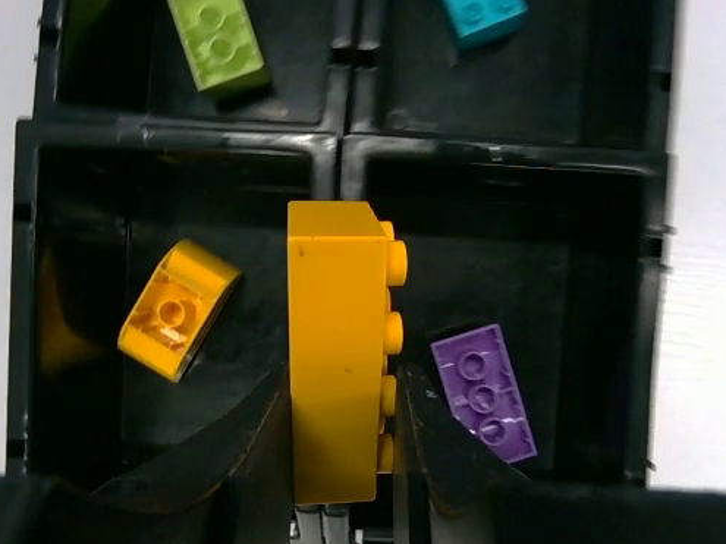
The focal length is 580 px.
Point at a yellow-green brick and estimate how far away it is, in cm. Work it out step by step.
Pixel: (210, 13)
Edges: (183, 49), (251, 26)
Apparent size = √((251 − 183)² + (49 − 26)²) = 72 px
Real size ≈ 3.3 cm
Distance from the camera = focal length × real size / apparent size = 580 × 3.3 / 72 = 26.6 cm
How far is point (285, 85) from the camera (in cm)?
28.5
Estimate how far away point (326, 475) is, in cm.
12.5
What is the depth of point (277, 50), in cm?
28.6
